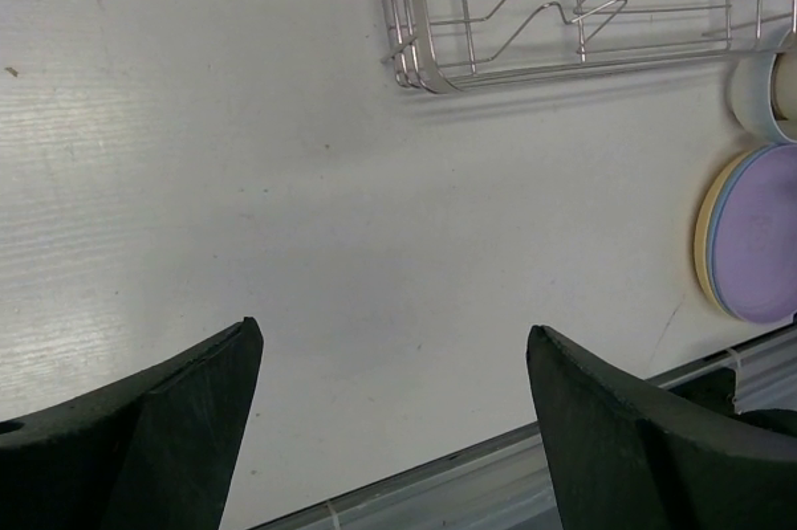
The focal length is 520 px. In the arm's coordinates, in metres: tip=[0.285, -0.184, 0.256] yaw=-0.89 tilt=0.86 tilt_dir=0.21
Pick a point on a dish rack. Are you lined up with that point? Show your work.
Dish rack: at (475, 17)
Going straight down, the gripper lands at: (246, 251)
Error right in the image ≈ 0.179 m
Error up in the image ≈ 0.182 m
Image right, in the arm's axes = (cos(yaw), sin(yaw)) = (cos(-0.89), sin(-0.89)) = (0.629, -0.777)
Image up, in the arm's axes = (-sin(yaw), cos(yaw)) = (0.777, 0.629)
Move = error right * image right + error up * image up = 0.179 * (0.629, -0.777) + 0.182 * (0.777, 0.629) = (0.254, -0.025) m
Goal = tip + move = (0.285, -0.184) + (0.254, -0.025) = (0.539, -0.209) m
Length of the move = sqrt(0.254^2 + (-0.025)^2) = 0.255 m
Lined up (within 0.02 m)? 0.255 >= 0.02, so no
